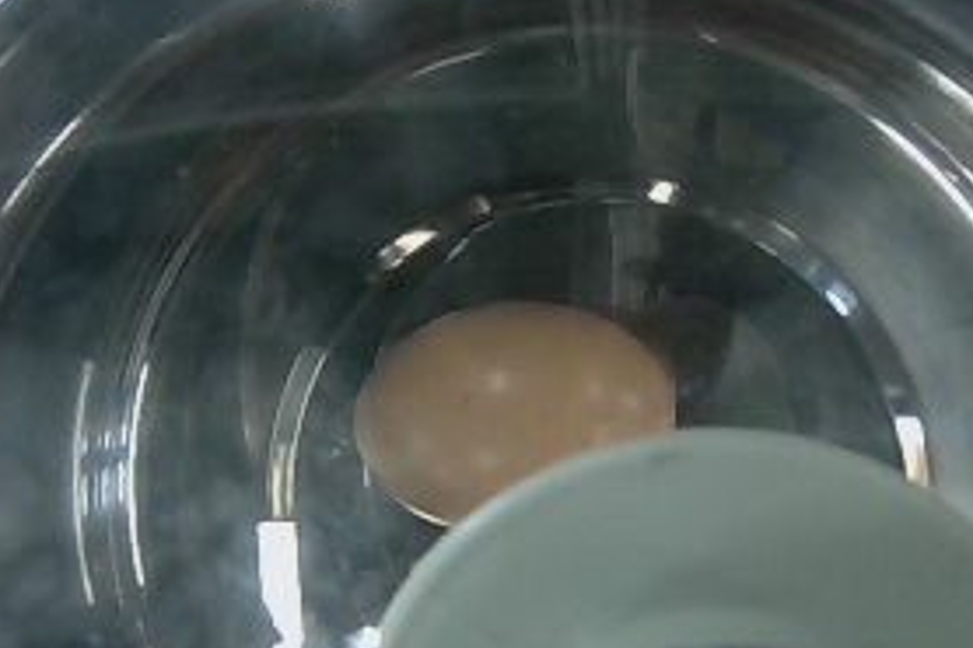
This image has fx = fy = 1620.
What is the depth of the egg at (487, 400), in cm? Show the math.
Actual size ≈ 5.2 cm
Edge pixels: (361, 455), (634, 338)
Size in pixels = √((634 - 361)² + (455 - 338)²) = 297 px
Depth = focal length × actual size / size in pixels = 1620 × 5.2 / 297 = 28.4 cm
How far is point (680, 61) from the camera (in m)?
0.259
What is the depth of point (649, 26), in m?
0.252
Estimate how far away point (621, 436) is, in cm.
28.0
